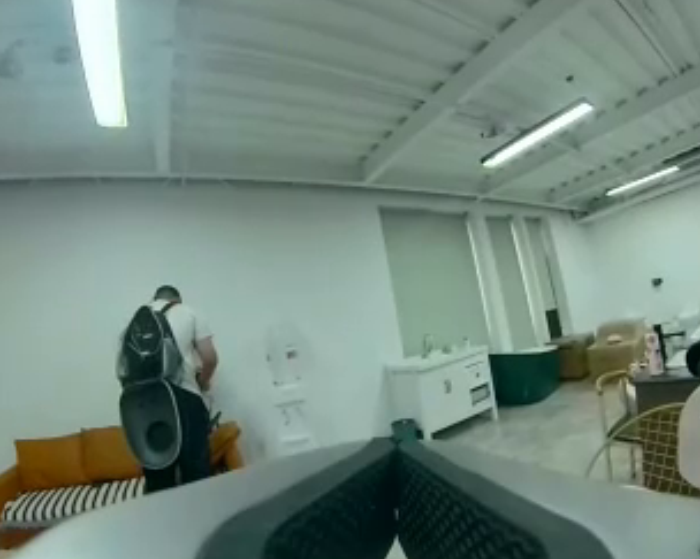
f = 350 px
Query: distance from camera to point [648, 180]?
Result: Maybe 385.0 cm.
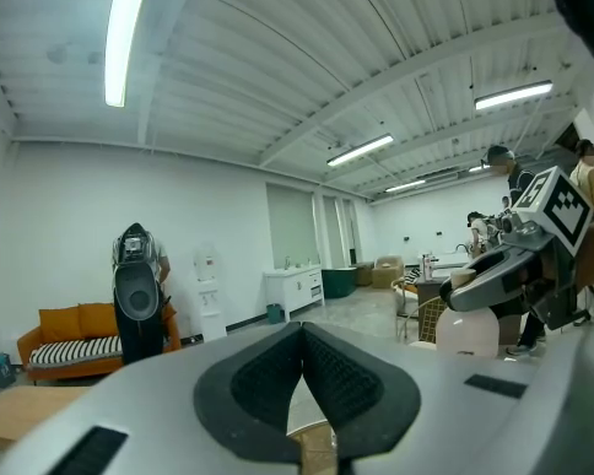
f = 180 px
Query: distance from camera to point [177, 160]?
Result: Maybe 236.3 cm.
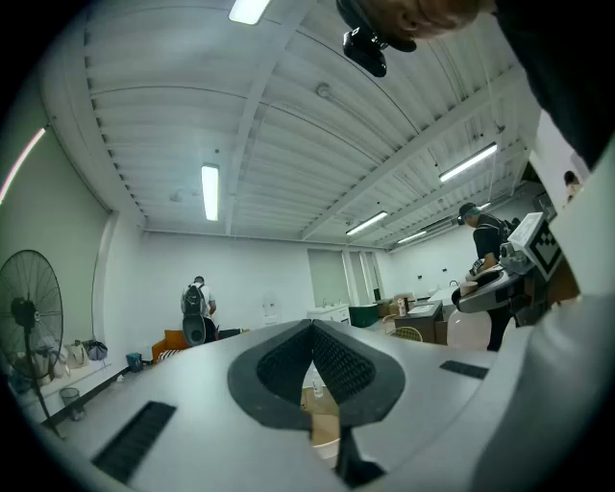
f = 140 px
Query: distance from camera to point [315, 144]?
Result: Maybe 155.4 cm.
